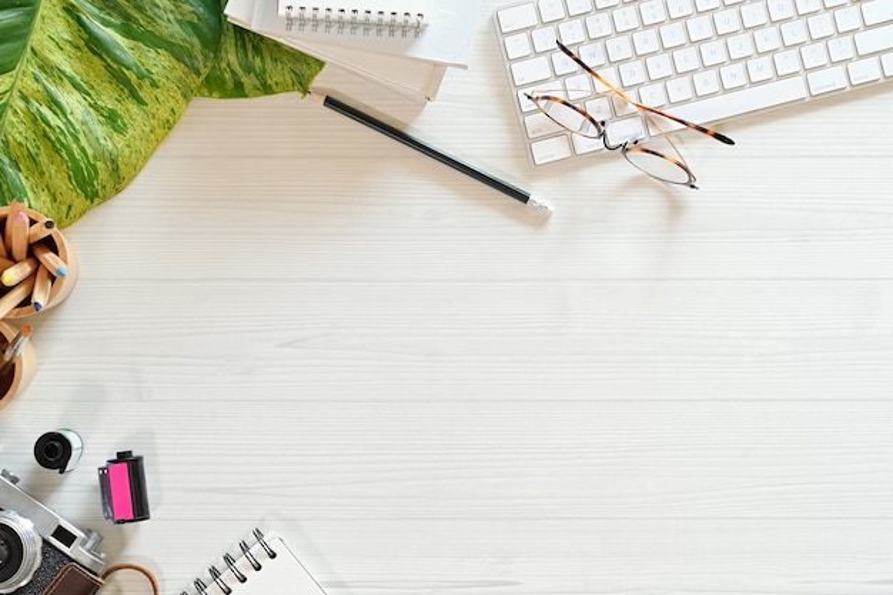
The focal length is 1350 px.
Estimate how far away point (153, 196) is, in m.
0.937
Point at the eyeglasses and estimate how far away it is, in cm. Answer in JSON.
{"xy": [625, 147], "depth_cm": 93.9}
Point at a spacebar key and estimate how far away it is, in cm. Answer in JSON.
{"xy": [741, 102], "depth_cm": 93.9}
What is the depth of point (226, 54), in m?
0.918
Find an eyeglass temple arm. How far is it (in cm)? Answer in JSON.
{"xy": [641, 104], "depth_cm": 93.5}
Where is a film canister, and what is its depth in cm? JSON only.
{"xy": [124, 488], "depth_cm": 90.3}
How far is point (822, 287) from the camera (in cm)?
94.8
